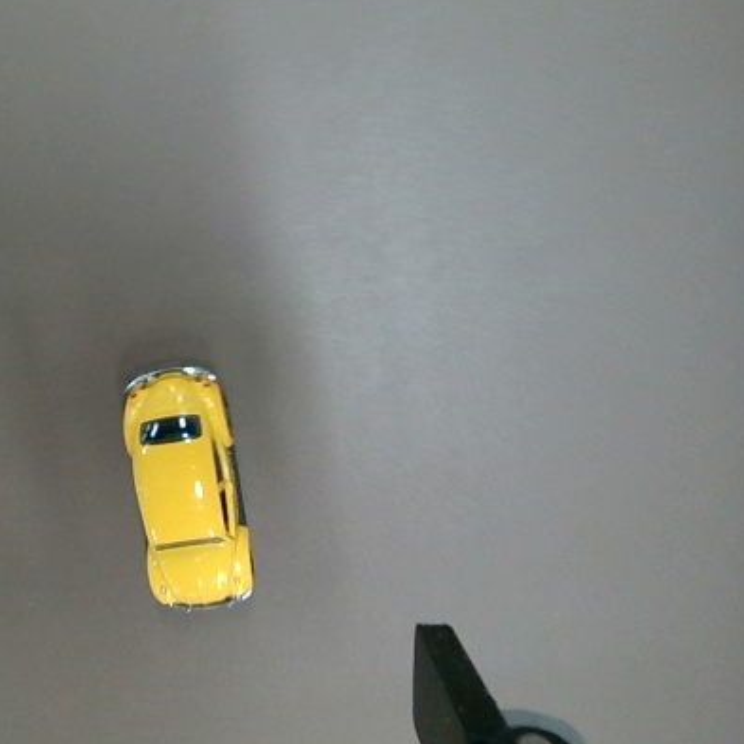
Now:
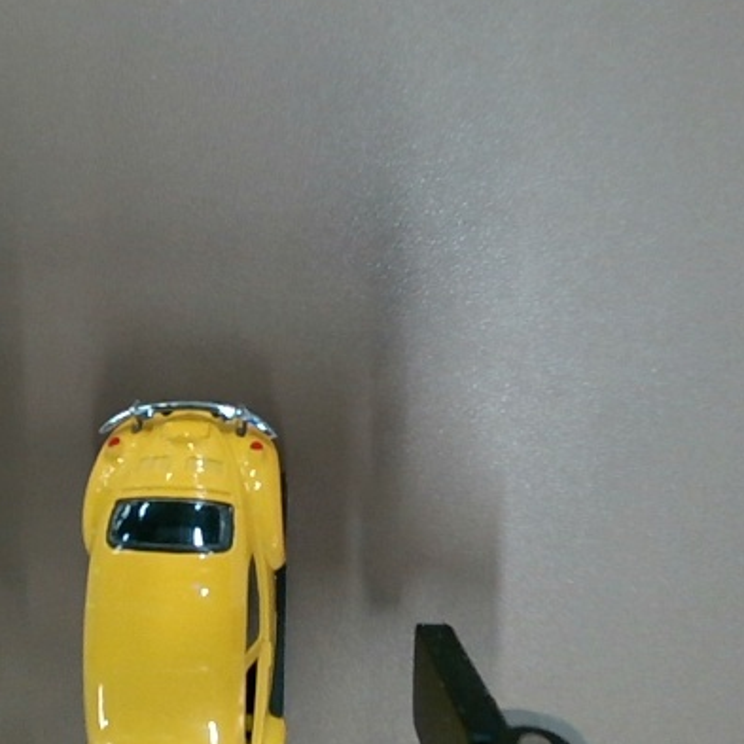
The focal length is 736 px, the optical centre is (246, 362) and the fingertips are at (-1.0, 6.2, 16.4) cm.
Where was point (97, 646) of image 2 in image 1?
[143, 496]
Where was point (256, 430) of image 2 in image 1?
[205, 377]
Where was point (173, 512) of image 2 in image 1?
[170, 424]
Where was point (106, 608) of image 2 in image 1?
[145, 477]
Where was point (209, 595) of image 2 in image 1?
[195, 462]
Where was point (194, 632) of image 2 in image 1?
[191, 481]
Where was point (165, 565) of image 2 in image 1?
[171, 451]
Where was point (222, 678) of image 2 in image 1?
[208, 500]
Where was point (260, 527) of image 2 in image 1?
[215, 425]
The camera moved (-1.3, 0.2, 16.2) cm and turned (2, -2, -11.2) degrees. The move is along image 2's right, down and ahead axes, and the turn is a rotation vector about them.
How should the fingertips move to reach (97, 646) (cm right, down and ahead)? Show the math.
Same point in image 1: (143, 496)
Lens distortion: small
With the camera's turn undone = (143, 496) rotated by (-2, 2, 11.2) degrees = (142, 502)
Parallax in y = 502 - 646 = -144 px
Pixels from centre = 502 - 362 = 140 px
Depth = (focal length * move down - pixels from centre * move ahead) / parallax = (736 * 0.2 - 140 * 16.2) / (-144) = (147.2 - 2268) / (-144) = -2120.8 / (-144) = 14.7 cm
Right of the camera = (x - centre x) * depth / focal length = (97 - 246) * 14.7 / 736 = -3.0 cm
Down from the camera = (y - centre y) * depth / focal length = (646 - 362) * 14.7 / 736 = 5.7 cm
Offset = (right, down, depth) - fingertips = (-3.0, 5.7, 14.7) - (-1.0, 6.2, 16.4) = (-2.0, -0.5, -1.7) cm
Between the fingers? yes
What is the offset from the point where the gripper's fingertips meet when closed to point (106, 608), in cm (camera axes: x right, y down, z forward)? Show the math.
Same point in image 1: (145, 477)
Lens distortion: small
With the camera's turn undone = (145, 477) rotated by (-2, 2, 11.2) degrees = (148, 483)
Parallax in y = 483 - 608 = -125 px
Pixels from centre = 483 - 362 = 121 px
Depth = (focal length * move down - pixels from centre * move ahead) / parallax = (736 * 0.2 - 121 * 16.2) / (-125) = (147.2 - 1960.2) / (-125) = -1813 / (-125) = 14.5 cm
Right of the camera = (x - centre x) * depth / focal length = (106 - 246) * 14.5 / 736 = -2.8 cm
Down from the camera = (y - centre y) * depth / focal length = (608 - 362) * 14.5 / 736 = 4.8 cm
Offset = (right, down, depth) - fingertips = (-2.8, 4.8, 14.5) - (-1.0, 6.2, 16.4) = (-1.8, -1.4, -1.9) cm
Between the fingers? maybe
